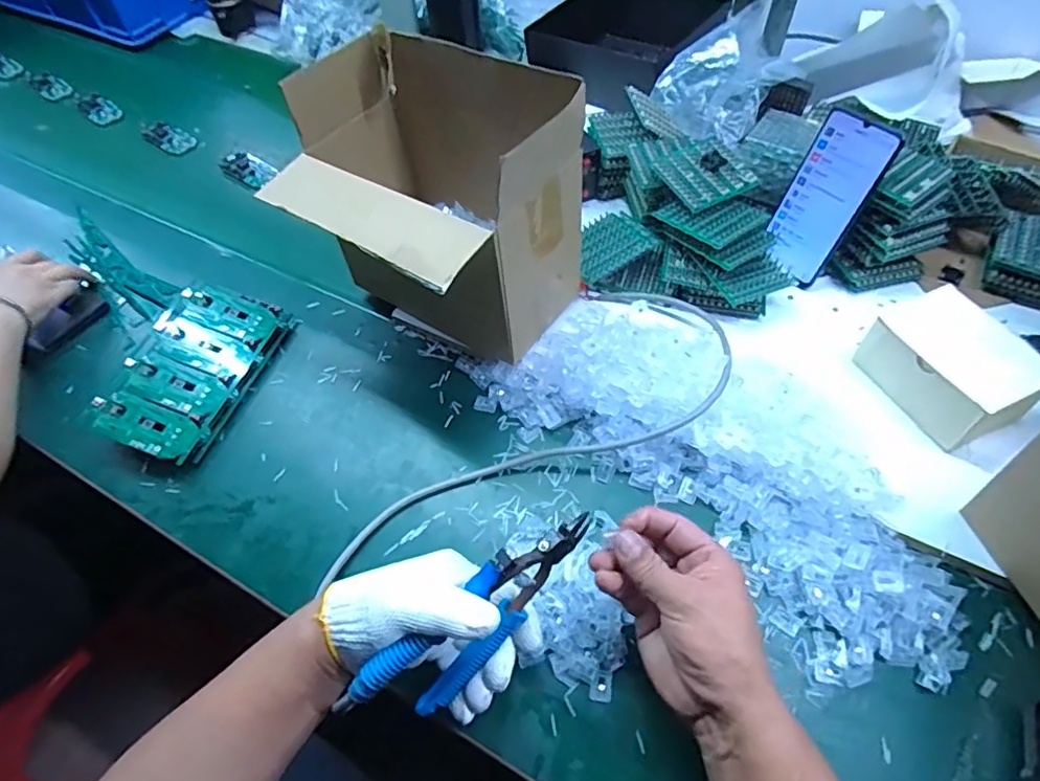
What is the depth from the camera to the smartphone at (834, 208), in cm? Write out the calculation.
Edges: (871, 121), (779, 264)
Actual size parallel to the image plane ≈ 17.2 cm
Size in the image = √((871 − 779)² + (264 − 121)²) = 170 px
Focal length ≈ 600 px
Depth = focal length × actual size / size in the image = 600 × 17.2 / 170 = 60.7 cm
